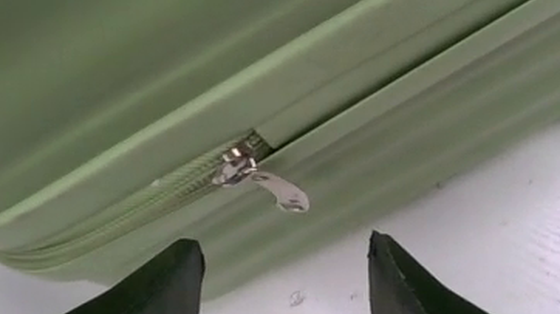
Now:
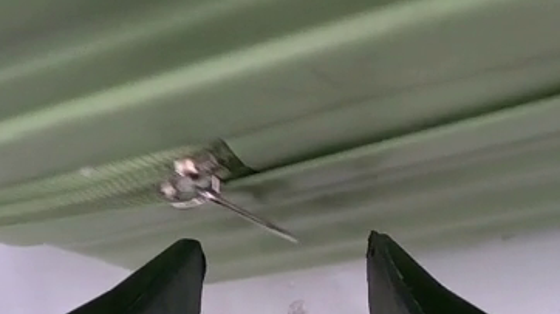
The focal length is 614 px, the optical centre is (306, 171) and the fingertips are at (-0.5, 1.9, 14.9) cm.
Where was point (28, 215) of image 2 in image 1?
[112, 234]
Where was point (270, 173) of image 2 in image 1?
[286, 148]
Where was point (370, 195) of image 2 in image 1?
[357, 154]
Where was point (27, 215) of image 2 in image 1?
[110, 234]
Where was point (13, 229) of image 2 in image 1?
[94, 254]
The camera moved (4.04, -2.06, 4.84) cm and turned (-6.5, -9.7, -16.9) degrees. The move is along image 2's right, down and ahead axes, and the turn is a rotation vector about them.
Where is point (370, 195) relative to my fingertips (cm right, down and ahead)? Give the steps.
Match in image 1: (357, 154)
Lens distortion: small
Corrected for the turn = (357, 154) rotated by (6.5, 9.7, 16.9) degrees = (477, 115)
Parallax in x = 477 - 370 = 107 px
Pixels from centre = 477 - 306 = 171 px
Depth = (focal length * move right - pixels from centre * move ahead) / parallax = (614 * 4.04 - 171 * 4.84) / 107 = (2480.56 - 827.64) / 107 = 1652.92 / 107 = 15.4 cm
Right of the camera = (x - centre x) * depth / focal length = (370 - 306) * 15.4 / 614 = 1.6 cm
Down from the camera = (y - centre y) * depth / focal length = (195 - 171) * 15.4 / 614 = 0.6 cm
Offset = (right, down, depth) - fingertips = (1.6, 0.6, 15.4) - (-0.5, 1.9, 14.9) = (2.1, -1.3, 0.5) cm
Would the fingertips close on that exact spot? maybe
